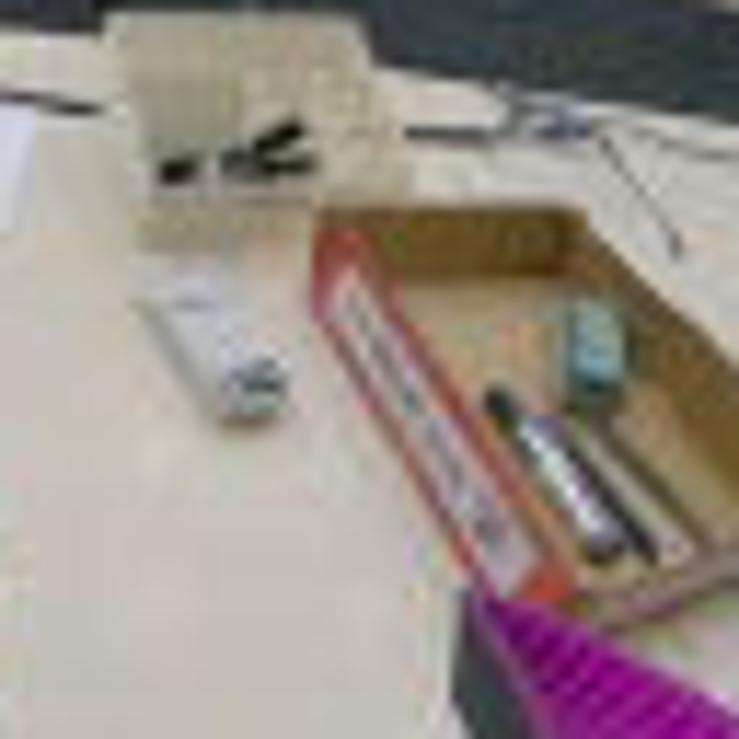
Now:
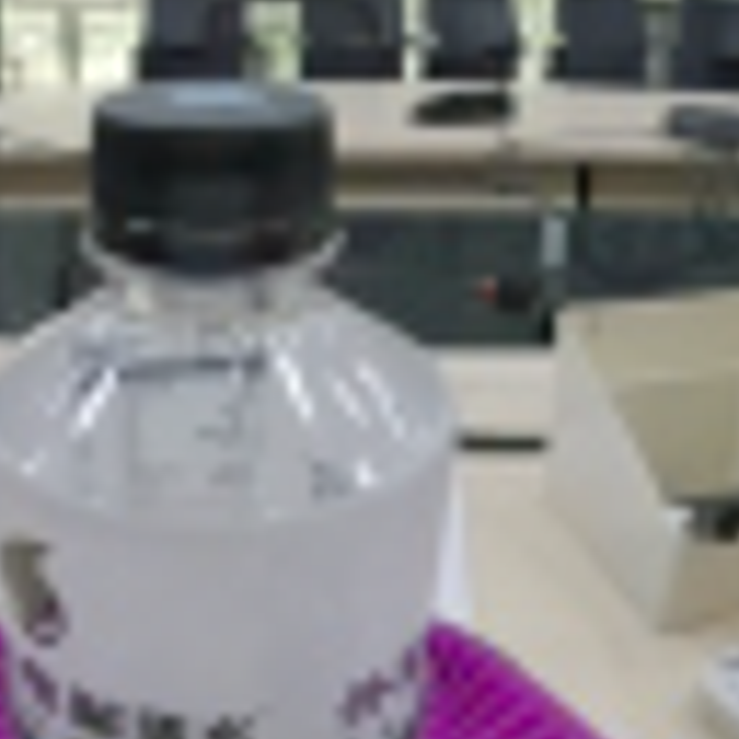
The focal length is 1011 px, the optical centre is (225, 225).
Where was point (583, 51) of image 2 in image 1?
out of view
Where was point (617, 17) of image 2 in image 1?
out of view
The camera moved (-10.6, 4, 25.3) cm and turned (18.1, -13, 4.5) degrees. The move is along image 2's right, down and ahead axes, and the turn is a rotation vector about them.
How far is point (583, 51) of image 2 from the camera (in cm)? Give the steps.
Same point in image 1: out of view, so can't triangulate
Depth: about 480.7 cm
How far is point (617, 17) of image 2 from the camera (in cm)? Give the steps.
Same point in image 1: out of view, so can't triangulate
Depth: about 479.9 cm
